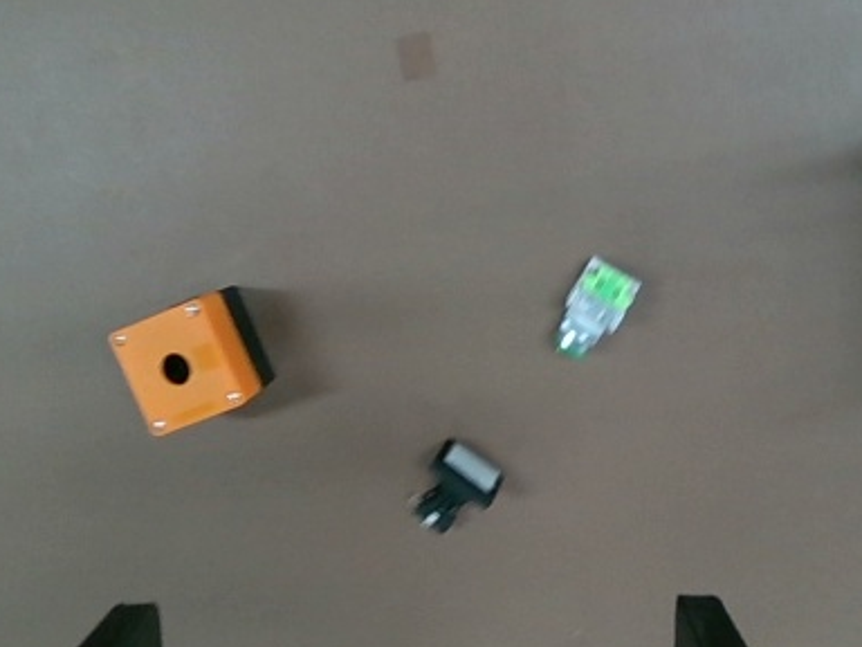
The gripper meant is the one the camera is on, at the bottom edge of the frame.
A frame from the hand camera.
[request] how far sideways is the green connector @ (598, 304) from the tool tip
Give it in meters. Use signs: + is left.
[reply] -0.089
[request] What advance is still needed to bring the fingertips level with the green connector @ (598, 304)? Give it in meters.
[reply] 0.418
